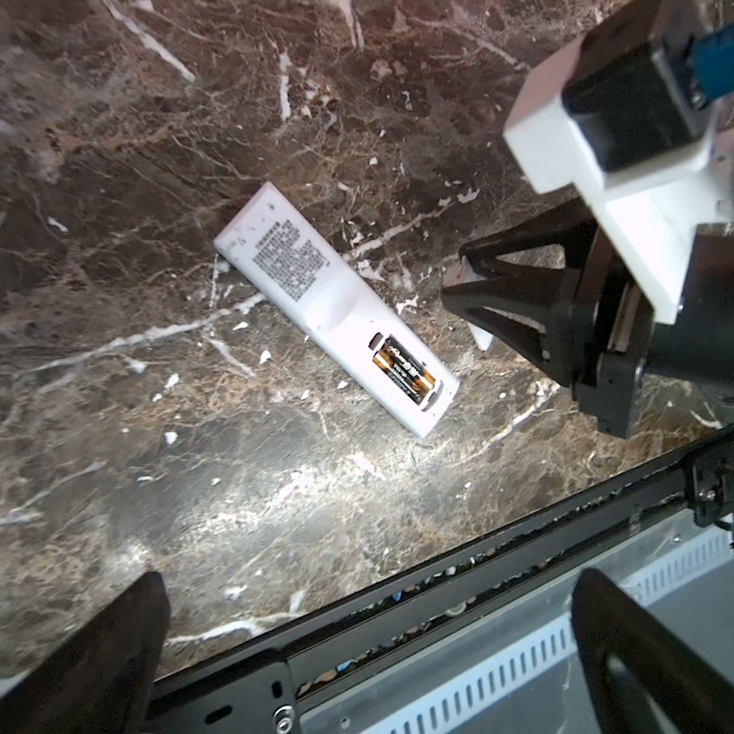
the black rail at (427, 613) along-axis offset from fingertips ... 0.137 m.
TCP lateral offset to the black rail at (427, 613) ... Right: 0.048 m.
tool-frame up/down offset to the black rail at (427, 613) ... Down: 0.216 m.
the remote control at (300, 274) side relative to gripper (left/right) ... Left.
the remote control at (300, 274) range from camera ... 0.250 m.
